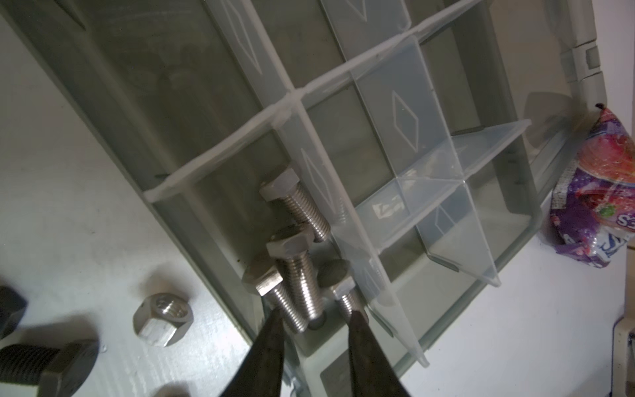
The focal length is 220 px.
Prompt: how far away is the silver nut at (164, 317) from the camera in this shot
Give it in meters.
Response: The camera sees the silver nut at (164, 317) at a depth of 0.109 meters.

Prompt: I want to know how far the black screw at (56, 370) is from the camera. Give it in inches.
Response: Along the camera's viewing axis, the black screw at (56, 370) is 3.8 inches out.

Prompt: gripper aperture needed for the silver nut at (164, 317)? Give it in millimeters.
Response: The real width of the silver nut at (164, 317) is roughly 25 millimeters.

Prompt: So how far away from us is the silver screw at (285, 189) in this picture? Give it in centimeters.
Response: The silver screw at (285, 189) lies at roughly 11.8 centimeters from the camera.

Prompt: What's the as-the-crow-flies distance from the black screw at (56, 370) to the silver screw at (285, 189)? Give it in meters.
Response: Straight-line distance, the black screw at (56, 370) to the silver screw at (285, 189): 0.125 meters.

